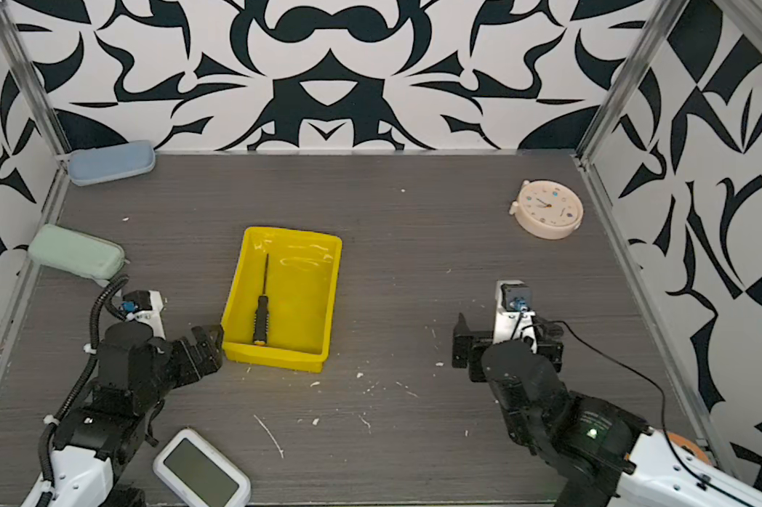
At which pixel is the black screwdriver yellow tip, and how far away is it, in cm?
(262, 319), 94.5 cm
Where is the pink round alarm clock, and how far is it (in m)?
(547, 210), 1.101 m
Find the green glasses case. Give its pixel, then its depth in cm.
(82, 253), 103.9 cm
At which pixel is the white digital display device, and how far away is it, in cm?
(192, 465), 78.1 cm
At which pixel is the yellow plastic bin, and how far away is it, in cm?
(303, 276), 103.9 cm
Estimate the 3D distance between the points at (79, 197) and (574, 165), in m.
1.098
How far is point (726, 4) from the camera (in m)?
0.844
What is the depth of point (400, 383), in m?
0.899
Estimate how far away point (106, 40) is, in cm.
106.5
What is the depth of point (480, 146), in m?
1.276
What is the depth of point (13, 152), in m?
1.080
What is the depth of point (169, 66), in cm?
111.2
